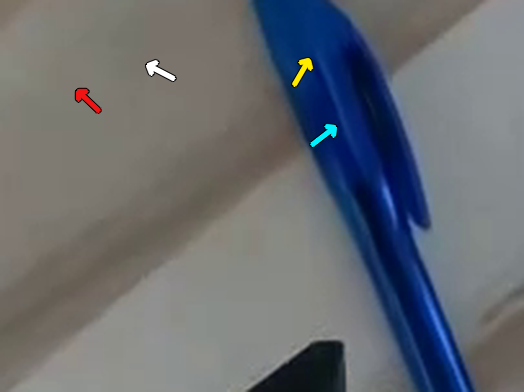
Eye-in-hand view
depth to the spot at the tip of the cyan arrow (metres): 0.13
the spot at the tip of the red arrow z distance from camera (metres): 0.14
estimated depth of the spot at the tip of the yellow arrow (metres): 0.13
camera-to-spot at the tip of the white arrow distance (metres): 0.14
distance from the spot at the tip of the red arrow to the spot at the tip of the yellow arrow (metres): 0.04
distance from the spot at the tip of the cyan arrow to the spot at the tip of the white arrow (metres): 0.03
